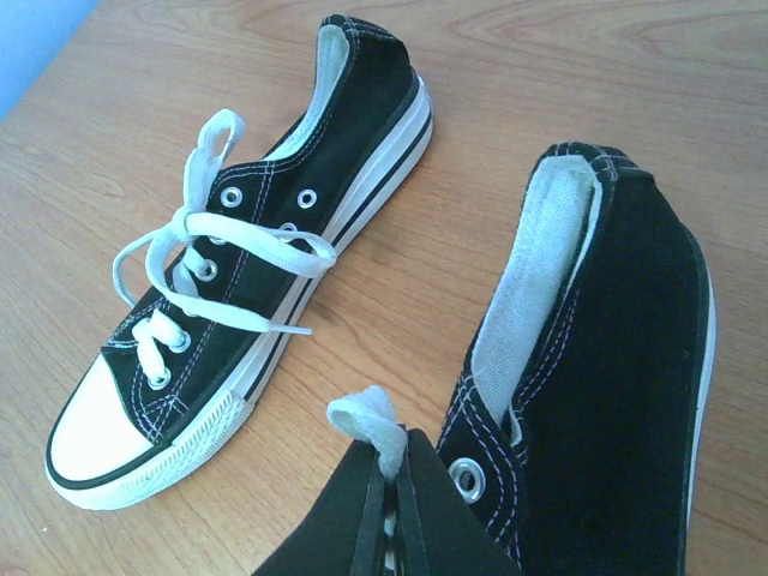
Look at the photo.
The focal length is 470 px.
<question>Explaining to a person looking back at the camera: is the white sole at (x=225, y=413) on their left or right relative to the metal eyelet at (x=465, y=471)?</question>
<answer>Right.</answer>
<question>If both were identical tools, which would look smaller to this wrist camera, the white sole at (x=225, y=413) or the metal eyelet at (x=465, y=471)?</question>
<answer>The white sole.</answer>
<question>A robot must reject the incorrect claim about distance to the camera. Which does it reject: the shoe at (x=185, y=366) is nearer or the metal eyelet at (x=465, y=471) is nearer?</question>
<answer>The shoe is nearer.</answer>
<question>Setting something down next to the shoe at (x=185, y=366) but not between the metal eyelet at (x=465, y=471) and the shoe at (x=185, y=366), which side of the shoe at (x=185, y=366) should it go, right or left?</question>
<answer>Left.</answer>
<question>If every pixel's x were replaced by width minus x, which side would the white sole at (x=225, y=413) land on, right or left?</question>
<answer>Right.</answer>
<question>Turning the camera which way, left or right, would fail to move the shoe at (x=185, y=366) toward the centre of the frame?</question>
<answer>Right.</answer>
